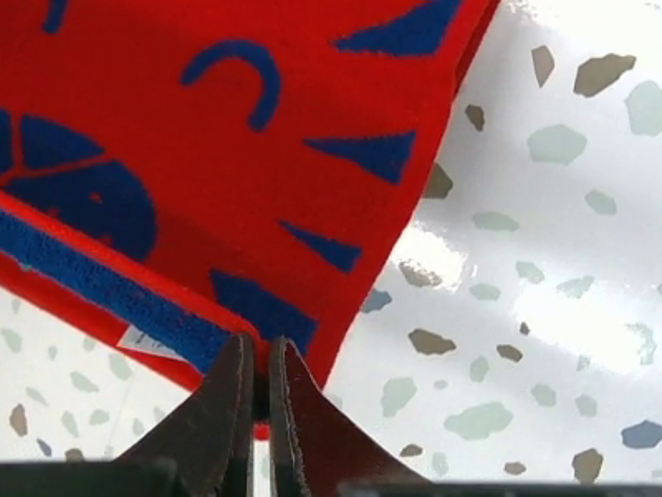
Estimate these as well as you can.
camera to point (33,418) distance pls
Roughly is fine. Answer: 35 cm
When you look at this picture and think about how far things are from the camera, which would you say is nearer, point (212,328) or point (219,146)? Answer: Point (212,328)
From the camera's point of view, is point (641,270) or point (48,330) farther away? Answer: Point (48,330)
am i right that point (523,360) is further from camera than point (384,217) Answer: Yes
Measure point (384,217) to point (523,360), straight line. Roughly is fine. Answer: 10 cm
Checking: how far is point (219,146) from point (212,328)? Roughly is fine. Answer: 10 cm
